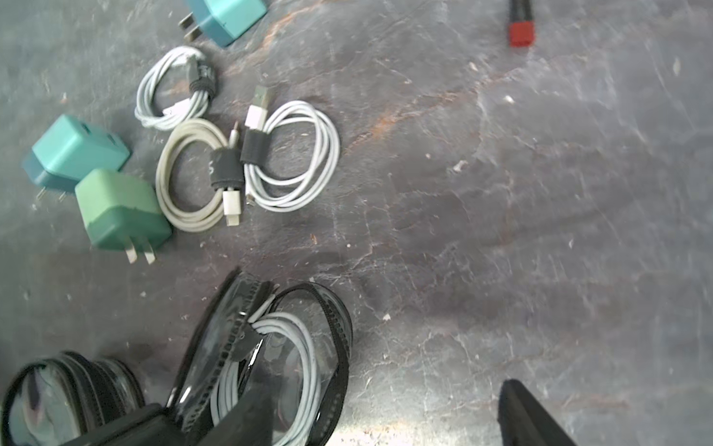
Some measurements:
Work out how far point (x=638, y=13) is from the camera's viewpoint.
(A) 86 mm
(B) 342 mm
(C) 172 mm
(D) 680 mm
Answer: (C) 172 mm
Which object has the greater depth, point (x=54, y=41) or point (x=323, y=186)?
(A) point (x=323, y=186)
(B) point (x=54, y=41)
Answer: (B) point (x=54, y=41)
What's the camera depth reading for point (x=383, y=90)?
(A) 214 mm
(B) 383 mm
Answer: (A) 214 mm
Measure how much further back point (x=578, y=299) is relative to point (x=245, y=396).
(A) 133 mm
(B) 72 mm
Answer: (B) 72 mm
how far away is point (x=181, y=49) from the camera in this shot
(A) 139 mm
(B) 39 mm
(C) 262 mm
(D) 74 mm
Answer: (C) 262 mm
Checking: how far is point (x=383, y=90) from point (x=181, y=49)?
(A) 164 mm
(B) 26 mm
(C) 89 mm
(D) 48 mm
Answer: (A) 164 mm
